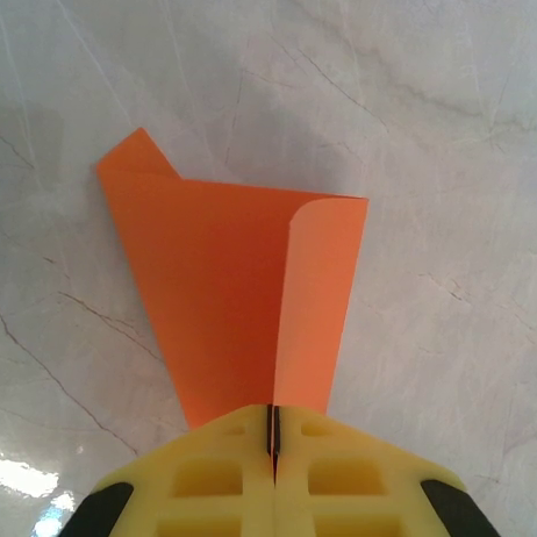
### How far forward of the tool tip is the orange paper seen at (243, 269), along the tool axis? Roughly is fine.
Estimated 4 centimetres.

